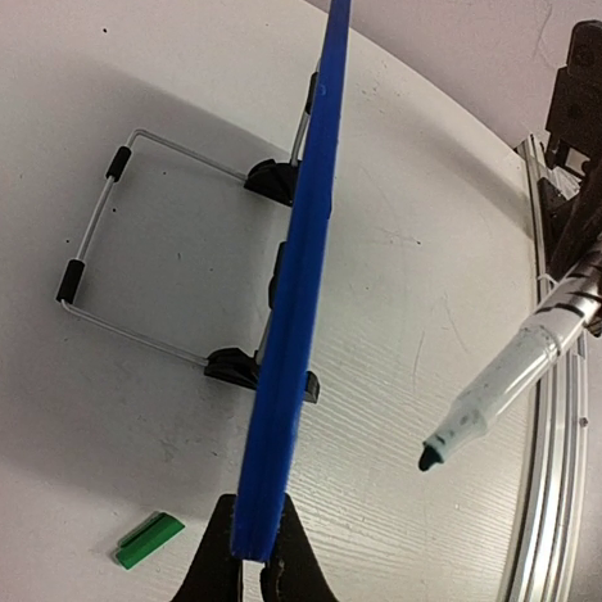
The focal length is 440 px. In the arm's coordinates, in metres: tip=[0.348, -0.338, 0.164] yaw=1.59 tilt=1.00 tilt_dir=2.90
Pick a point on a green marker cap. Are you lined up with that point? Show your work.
Green marker cap: pixel (148, 538)
Where the gripper would land if lowered straight down: (157, 504)
Offset right in the image ≈ -0.005 m
Offset up in the image ≈ -0.021 m
Image right, in the arm's axes = (cos(yaw), sin(yaw)) = (cos(1.59), sin(1.59)) = (-0.019, 1.000)
Image up, in the arm's axes = (-sin(yaw), cos(yaw)) = (-1.000, -0.019)
Move = offset right × image right + offset up × image up = -0.005 × (-0.019, 1.000) + (-0.021) × (-1.000, -0.019) = (0.021, -0.005) m
New position = tip + move = (0.348, -0.338) + (0.021, -0.005) = (0.369, -0.343) m
Length of the move = √(0.021² + (-0.005)²) = 0.022 m
Lined up (within 0.02 m)? 0.022 ≥ 0.02, so no
